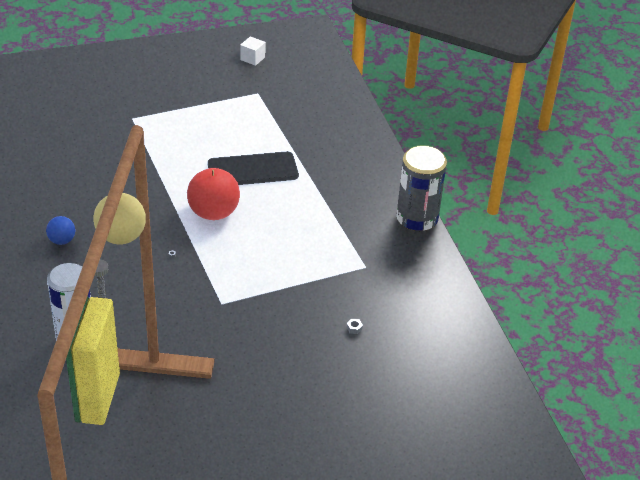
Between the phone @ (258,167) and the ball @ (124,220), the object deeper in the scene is the phone.
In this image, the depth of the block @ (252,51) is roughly 2.17 meters.
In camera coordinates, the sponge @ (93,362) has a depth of 1.15 meters.
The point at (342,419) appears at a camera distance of 1.59 meters.
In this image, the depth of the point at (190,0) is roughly 3.54 meters.
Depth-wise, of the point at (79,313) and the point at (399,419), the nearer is the point at (79,313).
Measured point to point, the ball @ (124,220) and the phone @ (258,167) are 0.67 meters apart.
